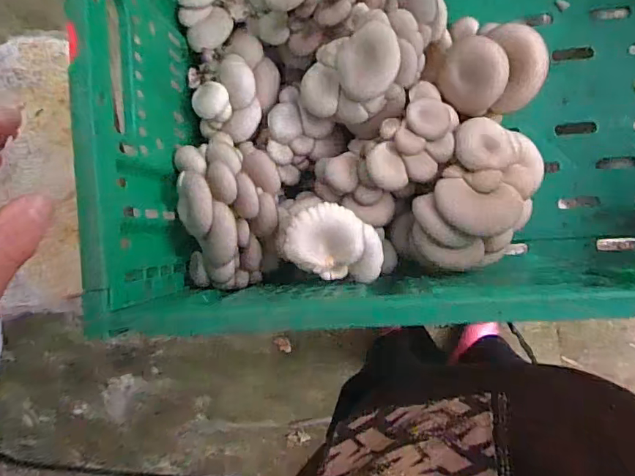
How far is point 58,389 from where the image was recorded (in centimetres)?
144.6

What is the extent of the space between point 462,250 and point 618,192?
20.9cm

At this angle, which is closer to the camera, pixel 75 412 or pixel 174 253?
pixel 174 253

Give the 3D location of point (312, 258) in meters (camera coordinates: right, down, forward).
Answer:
(-0.004, 0.018, 0.397)

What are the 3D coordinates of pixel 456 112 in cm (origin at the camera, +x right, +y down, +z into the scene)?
(12.8, -11.6, 42.7)

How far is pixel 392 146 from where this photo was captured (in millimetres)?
404

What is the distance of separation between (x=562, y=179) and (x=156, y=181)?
16.33 inches

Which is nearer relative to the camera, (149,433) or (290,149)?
(290,149)

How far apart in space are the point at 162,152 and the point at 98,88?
97mm

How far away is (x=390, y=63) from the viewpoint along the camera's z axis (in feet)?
1.226

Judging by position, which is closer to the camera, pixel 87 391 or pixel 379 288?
pixel 379 288

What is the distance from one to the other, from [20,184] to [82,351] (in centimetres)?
103.8

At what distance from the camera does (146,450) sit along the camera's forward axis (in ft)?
4.782

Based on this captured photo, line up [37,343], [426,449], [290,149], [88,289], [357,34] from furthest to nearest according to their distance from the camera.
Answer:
1. [37,343]
2. [290,149]
3. [357,34]
4. [88,289]
5. [426,449]

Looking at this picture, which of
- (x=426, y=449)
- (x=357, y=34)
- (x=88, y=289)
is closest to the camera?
(x=426, y=449)

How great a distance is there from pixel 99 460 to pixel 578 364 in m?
1.444

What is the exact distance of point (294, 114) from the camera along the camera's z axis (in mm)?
449

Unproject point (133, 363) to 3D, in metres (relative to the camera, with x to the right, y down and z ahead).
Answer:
(-0.555, 0.380, 1.434)

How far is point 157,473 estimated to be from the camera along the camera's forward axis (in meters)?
1.456

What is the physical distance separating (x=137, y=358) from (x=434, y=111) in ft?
4.318

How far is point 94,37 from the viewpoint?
32.4cm

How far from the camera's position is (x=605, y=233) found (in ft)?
1.617

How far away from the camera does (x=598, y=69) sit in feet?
1.574
